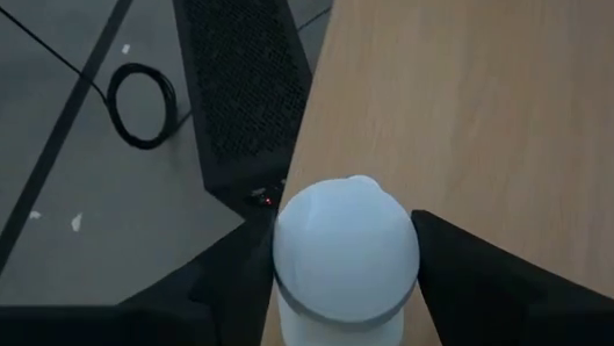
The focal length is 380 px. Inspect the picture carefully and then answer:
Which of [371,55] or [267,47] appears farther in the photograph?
[267,47]

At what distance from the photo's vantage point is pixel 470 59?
7.99 inches

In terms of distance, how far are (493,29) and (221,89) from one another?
0.589 m

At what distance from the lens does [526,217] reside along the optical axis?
17.3 centimetres

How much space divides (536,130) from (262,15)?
692 millimetres

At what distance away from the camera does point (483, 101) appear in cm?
19.4

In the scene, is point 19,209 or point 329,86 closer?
point 329,86

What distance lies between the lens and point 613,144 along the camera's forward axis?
0.588 feet

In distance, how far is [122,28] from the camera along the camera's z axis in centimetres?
159.4

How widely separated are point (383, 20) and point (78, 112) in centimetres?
154.2

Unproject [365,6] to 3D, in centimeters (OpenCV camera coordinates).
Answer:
(3.5, -10.0, 22.3)

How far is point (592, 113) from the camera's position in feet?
0.609

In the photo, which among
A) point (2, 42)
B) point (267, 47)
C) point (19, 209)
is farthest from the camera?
point (2, 42)

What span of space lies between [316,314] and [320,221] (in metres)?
0.022

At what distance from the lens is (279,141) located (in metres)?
0.673

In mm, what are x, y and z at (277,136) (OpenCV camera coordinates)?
(-52, -66, 676)

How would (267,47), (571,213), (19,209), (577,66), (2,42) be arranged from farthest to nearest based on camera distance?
(2,42)
(19,209)
(267,47)
(577,66)
(571,213)

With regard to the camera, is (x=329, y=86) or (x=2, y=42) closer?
(x=329, y=86)

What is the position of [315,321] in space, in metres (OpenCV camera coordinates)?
(0.002, 0.036, 0.093)

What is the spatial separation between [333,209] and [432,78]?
0.135 meters

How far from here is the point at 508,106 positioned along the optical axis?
7.55 inches

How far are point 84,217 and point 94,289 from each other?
0.249 meters

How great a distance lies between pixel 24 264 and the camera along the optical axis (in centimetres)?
124.9
